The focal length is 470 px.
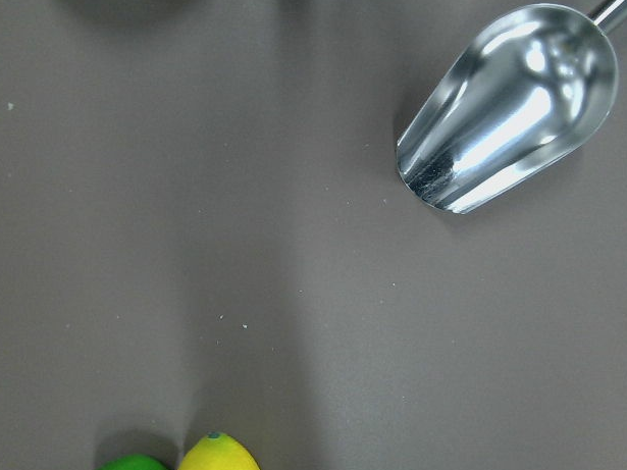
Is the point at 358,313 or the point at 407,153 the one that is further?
the point at 358,313

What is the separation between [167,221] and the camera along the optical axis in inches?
14.14

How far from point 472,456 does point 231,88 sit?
33.2 cm

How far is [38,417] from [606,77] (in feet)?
1.590

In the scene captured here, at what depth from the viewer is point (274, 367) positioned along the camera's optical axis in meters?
0.364

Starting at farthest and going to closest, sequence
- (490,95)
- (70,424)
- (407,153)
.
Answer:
1. (70,424)
2. (407,153)
3. (490,95)

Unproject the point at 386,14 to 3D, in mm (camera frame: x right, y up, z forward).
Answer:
(52, 158, 336)

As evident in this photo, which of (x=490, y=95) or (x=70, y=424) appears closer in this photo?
(x=490, y=95)

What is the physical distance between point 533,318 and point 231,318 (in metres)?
0.226

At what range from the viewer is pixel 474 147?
12.54 inches

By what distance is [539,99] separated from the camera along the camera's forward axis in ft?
1.015

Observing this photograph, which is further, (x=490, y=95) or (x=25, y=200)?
(x=25, y=200)

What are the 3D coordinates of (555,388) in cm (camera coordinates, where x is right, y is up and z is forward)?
(18.0, -11.5, 35.2)

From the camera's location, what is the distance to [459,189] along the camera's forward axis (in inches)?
12.91

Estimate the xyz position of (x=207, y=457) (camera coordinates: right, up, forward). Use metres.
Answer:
(-0.074, -0.155, 0.329)

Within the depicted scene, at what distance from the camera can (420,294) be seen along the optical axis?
352 millimetres

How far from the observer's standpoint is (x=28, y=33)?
13.92 inches

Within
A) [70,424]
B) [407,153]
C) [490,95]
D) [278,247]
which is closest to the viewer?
[490,95]

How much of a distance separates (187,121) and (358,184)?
0.445ft

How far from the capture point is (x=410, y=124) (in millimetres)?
332

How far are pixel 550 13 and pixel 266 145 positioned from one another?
0.206m

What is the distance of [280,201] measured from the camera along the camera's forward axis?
1.155 ft

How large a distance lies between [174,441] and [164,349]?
0.075 metres
